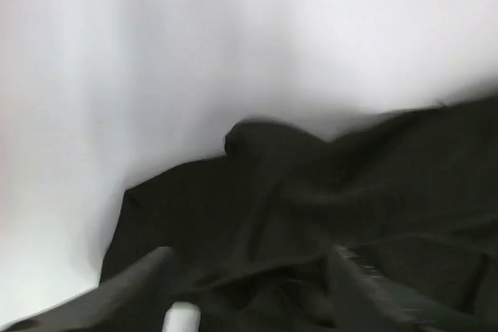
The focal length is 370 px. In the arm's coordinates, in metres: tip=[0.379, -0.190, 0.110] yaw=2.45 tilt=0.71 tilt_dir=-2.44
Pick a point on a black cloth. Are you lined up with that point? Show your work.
Black cloth: at (440, 194)
Where the gripper would land if it went straight down: (233, 220)
Error right in the picture ≈ 0.136 m
Error up in the picture ≈ 0.010 m
Picture right, in the arm's axes = (cos(yaw), sin(yaw)) = (cos(2.45), sin(2.45)) = (-0.770, 0.638)
Picture up, in the arm's axes = (-sin(yaw), cos(yaw)) = (-0.638, -0.770)
Move = error right × picture right + error up × picture up = 0.136 × (-0.770, 0.638) + 0.010 × (-0.638, -0.770) = (-0.111, 0.079) m
Goal = tip + move = (0.379, -0.190) + (-0.111, 0.079) = (0.268, -0.111) m
Distance to move = √((-0.111)² + 0.079²) = 0.136 m
Lined up (within 0.02 m)? 0.136 ≥ 0.02, so no
